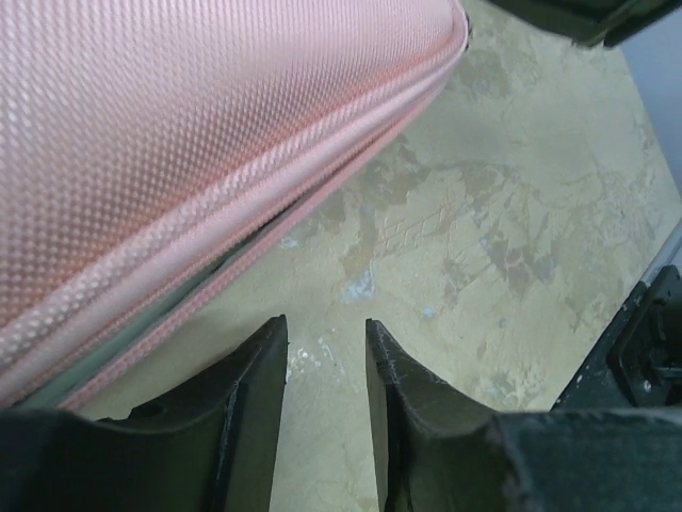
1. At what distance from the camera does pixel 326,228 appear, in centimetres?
Pixel 326,228 has a depth from the camera of 20.5 cm.
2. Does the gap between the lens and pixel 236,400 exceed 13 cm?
Nope
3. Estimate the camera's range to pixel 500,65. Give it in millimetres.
In this image, the depth of pixel 500,65 is roughly 343 mm.
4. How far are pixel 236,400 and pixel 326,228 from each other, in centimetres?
The vector from pixel 236,400 to pixel 326,228 has a length of 13.2 cm.
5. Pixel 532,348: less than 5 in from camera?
Nope
